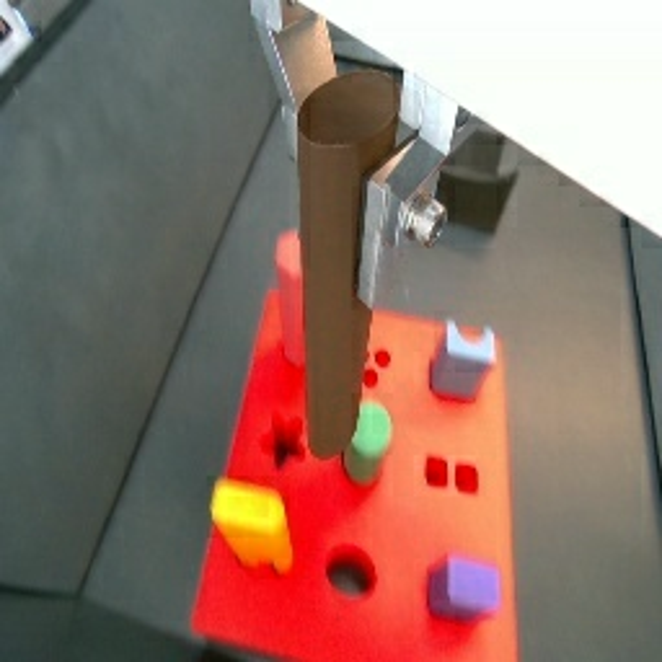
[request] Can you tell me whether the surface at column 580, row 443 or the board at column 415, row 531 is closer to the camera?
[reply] board at column 415, row 531
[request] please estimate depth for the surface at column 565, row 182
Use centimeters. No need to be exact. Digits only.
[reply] 55
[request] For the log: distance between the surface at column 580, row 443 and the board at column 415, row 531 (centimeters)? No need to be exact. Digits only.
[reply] 20
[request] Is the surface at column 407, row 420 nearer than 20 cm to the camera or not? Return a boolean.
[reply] False
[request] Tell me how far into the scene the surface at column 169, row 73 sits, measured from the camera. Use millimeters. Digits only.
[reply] 464
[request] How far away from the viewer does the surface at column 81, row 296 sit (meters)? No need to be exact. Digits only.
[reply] 0.36
